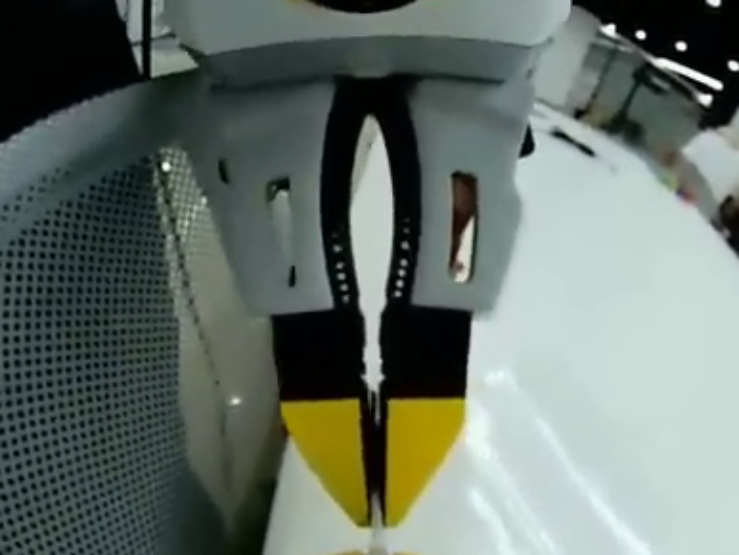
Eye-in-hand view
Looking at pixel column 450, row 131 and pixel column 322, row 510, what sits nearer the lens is pixel column 450, row 131.
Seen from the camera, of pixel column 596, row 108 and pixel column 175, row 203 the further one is pixel column 596, row 108.
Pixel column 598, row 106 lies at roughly four hundred seventy-one centimetres from the camera.
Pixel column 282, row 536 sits fifteen centimetres from the camera.
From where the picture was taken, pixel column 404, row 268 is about ten centimetres away.
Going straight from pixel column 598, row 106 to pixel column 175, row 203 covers six hundred eleven centimetres.
